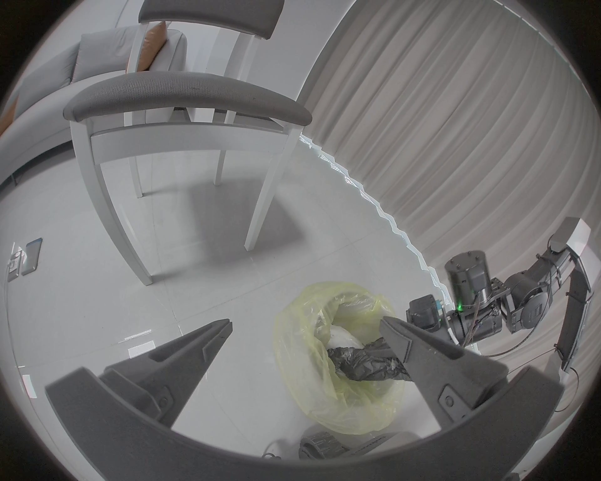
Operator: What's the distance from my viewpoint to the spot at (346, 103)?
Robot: 1241 millimetres
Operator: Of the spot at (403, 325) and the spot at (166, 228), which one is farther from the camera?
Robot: the spot at (166, 228)
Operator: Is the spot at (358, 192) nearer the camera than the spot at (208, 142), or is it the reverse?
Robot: the spot at (208, 142)
